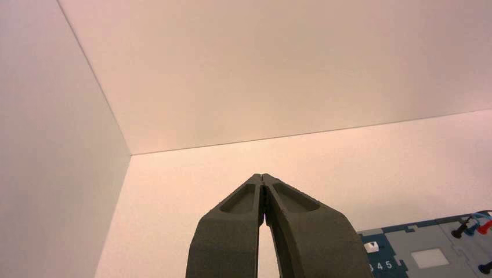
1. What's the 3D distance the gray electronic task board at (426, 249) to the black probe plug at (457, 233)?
Roughly 6.5 cm
